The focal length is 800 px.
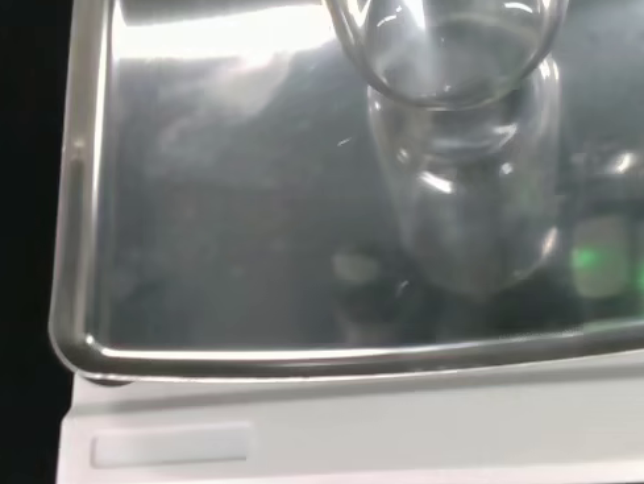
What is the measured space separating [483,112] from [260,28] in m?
0.07

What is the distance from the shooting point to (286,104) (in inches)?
7.99

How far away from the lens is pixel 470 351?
16.7cm

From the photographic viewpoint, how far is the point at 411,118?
7.56 inches

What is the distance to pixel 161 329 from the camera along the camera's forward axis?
0.19m

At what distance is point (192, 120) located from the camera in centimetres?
20.8

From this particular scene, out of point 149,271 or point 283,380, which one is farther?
point 149,271

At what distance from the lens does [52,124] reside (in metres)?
0.22

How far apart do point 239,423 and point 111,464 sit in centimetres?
3.4

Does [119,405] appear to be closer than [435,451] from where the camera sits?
No

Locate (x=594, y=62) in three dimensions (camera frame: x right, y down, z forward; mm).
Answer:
(62, -41, 186)

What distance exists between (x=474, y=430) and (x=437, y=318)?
0.03 metres

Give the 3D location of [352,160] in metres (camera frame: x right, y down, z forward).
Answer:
(0.007, -0.020, 0.193)

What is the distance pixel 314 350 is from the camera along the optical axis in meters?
0.18

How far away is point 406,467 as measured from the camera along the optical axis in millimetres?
181

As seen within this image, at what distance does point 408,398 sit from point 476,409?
15 millimetres
